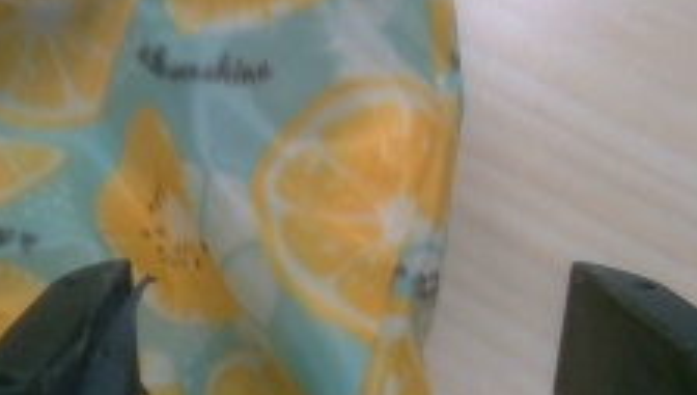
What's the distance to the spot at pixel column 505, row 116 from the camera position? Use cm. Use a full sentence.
From the lens, the spot at pixel column 505, row 116 is about 18.6 cm away.
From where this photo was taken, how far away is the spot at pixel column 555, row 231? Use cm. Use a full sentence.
From the lens, the spot at pixel column 555, row 231 is about 17.1 cm away.
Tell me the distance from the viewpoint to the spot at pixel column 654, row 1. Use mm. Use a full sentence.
The spot at pixel column 654, row 1 sits 216 mm from the camera.
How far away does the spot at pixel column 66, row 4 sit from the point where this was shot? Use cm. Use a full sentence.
Relative to the camera, the spot at pixel column 66, row 4 sits at a depth of 15.6 cm.
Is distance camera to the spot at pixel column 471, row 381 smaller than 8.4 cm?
no
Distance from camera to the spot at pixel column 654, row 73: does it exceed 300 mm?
no
